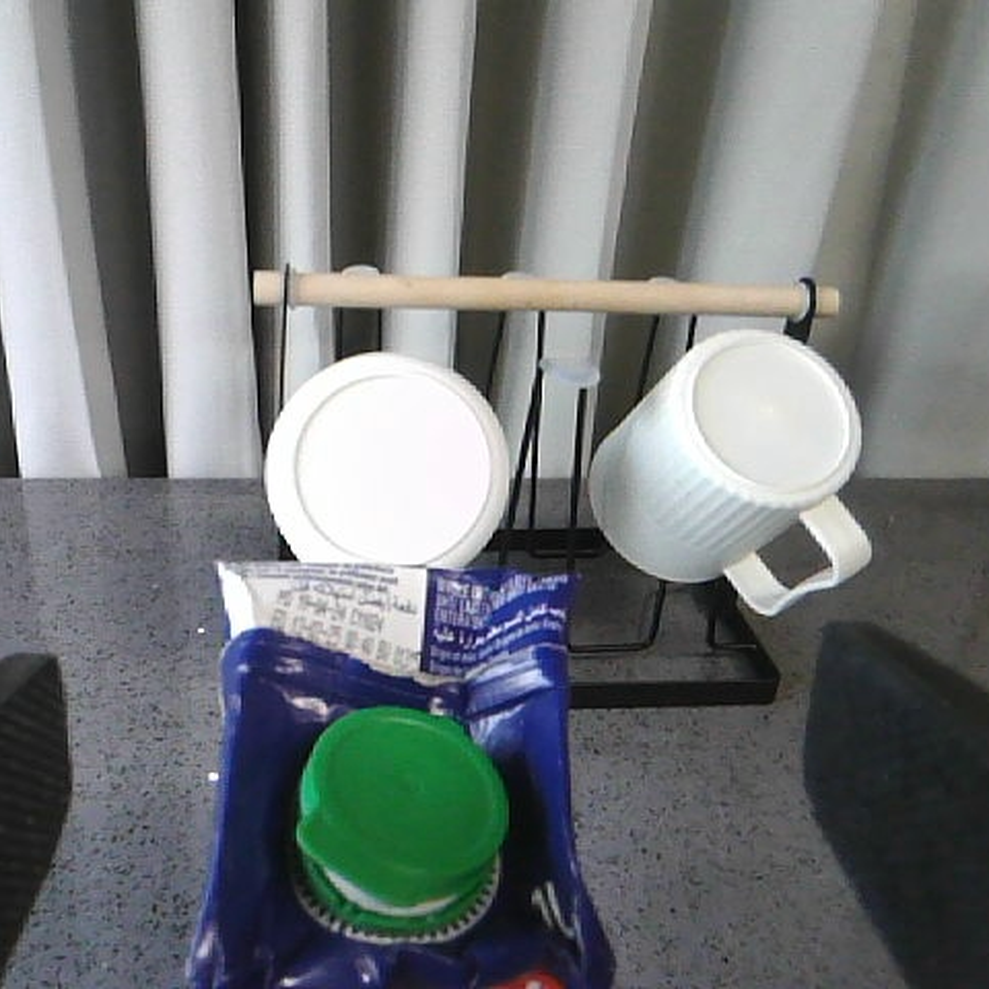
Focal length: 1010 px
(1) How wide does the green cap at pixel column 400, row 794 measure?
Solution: I'd say 1.2 inches.
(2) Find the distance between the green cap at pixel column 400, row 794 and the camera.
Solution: It's about 5.7 inches away.
